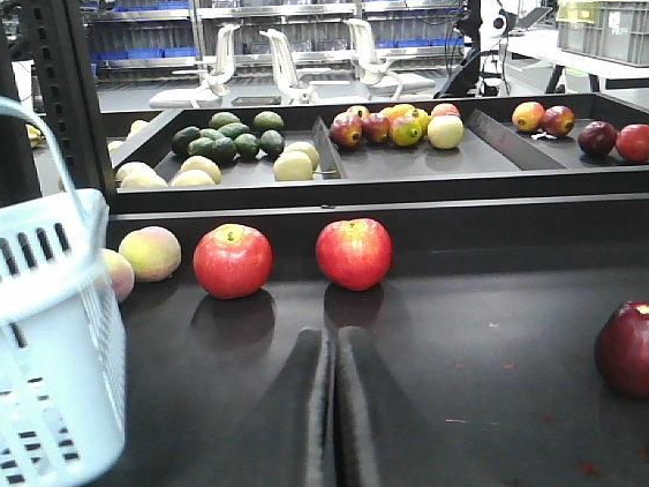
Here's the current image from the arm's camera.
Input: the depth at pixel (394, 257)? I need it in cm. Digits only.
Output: 83.8
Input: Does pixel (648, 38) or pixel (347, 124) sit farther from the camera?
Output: pixel (648, 38)
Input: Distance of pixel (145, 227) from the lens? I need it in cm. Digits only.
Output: 83.2
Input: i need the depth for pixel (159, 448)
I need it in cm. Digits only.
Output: 50.2
